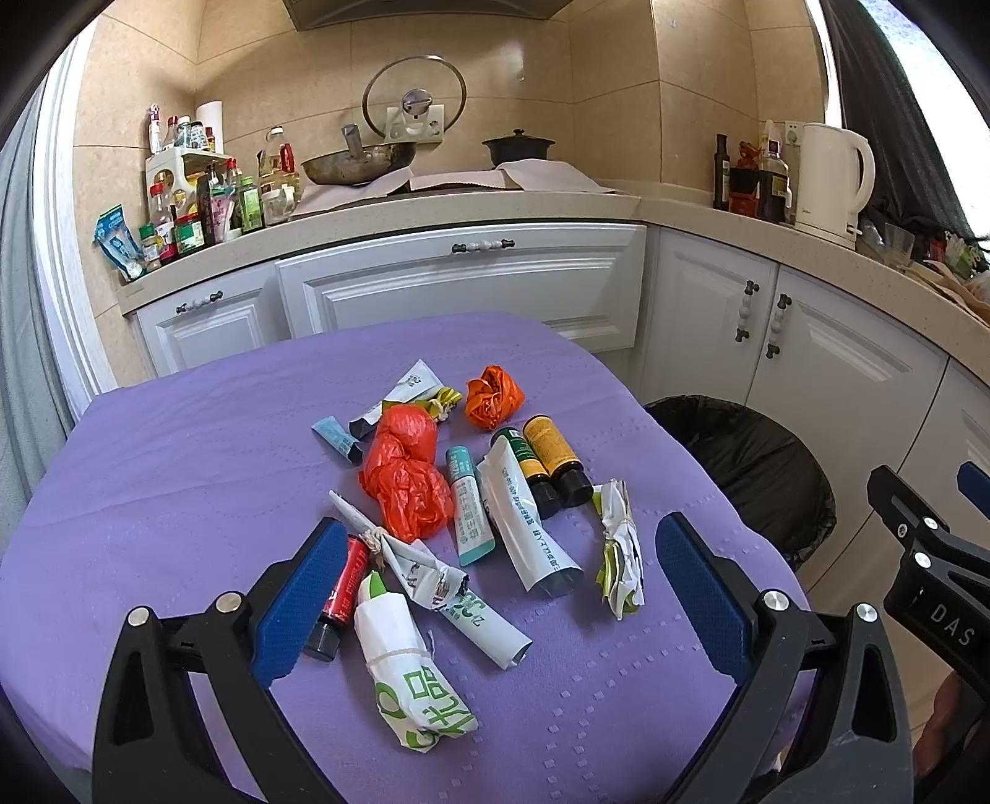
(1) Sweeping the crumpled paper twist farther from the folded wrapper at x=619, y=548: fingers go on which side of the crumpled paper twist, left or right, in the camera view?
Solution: right
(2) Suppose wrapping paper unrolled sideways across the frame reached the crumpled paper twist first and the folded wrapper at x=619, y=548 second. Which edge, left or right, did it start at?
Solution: left
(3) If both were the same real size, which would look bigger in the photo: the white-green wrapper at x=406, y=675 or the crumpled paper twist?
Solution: the white-green wrapper
